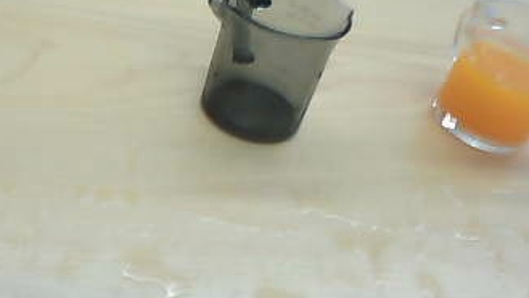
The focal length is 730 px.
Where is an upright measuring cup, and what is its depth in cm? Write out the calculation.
Pixel: (270, 55)
Opposite edges: (219, 31), (319, 83)
Size in the image = √((319 - 219)² + (83 - 31)²) = 113 px
True size ≈ 5.0 cm
Depth = focal length × true size / size in the image = 730 × 5.0 / 113 = 32.3 cm
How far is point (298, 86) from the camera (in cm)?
31.9
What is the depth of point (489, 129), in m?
0.363
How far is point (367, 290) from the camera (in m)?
0.278
